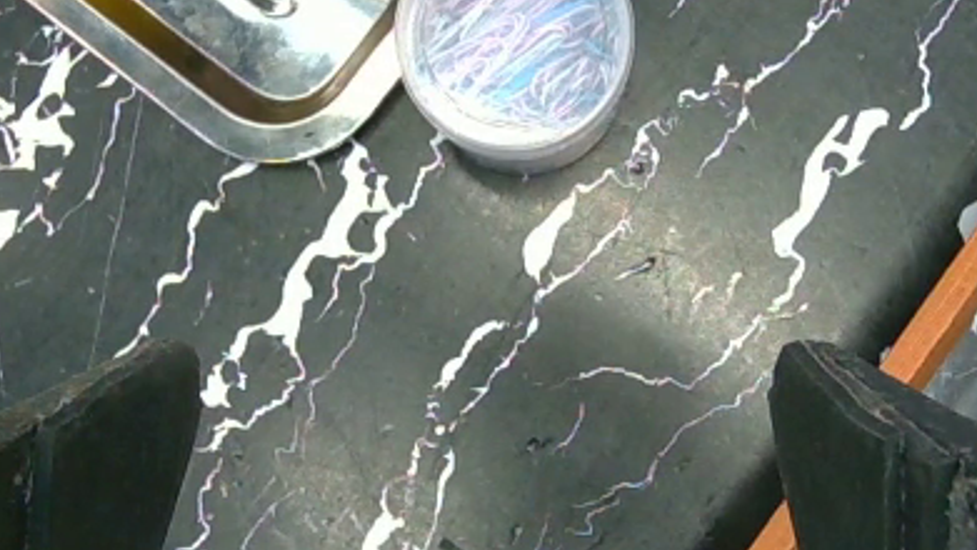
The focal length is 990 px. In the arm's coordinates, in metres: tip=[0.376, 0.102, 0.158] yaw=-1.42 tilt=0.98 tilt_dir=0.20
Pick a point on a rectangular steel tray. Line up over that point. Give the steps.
Rectangular steel tray: pixel (243, 18)
Spot straight below the gripper: (534, 351)
Offset right in the image ≈ -0.088 m
Offset up in the image ≈ 0.101 m
Image right, in the arm's axes = (cos(yaw), sin(yaw)) = (cos(-1.42), sin(-1.42)) = (0.150, -0.989)
Image up, in the arm's axes = (-sin(yaw), cos(yaw)) = (0.989, 0.150)
Move = offset right * image right + offset up * image up = -0.088 * (0.150, -0.989) + 0.101 * (0.989, 0.150) = (0.087, 0.102) m
Target = tip + move = (0.376, 0.102) + (0.087, 0.102) = (0.463, 0.204) m
Length of the move = sqrt(0.087^2 + 0.102^2) = 0.134 m
Lined up before moving (within 0.02 m)? 0.134 >= 0.02, so no
